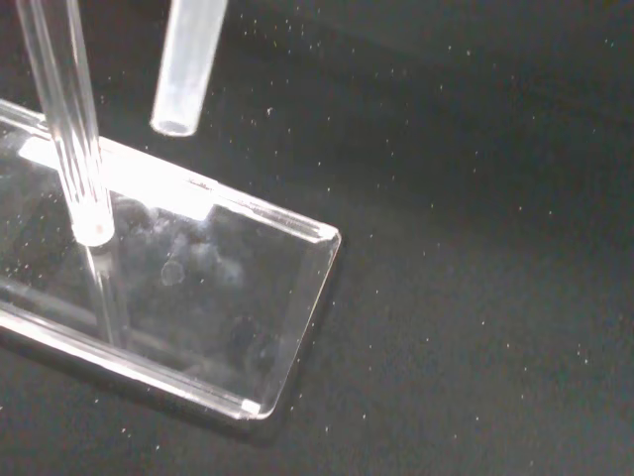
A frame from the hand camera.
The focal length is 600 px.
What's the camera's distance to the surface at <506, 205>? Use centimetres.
~32 centimetres
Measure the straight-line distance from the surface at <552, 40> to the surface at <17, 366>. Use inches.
~15 inches
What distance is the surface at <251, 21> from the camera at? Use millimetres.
~372 millimetres
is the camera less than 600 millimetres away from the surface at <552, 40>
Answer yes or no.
yes
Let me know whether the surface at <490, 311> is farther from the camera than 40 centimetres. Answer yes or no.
no
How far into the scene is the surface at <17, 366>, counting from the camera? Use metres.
~0.23 metres
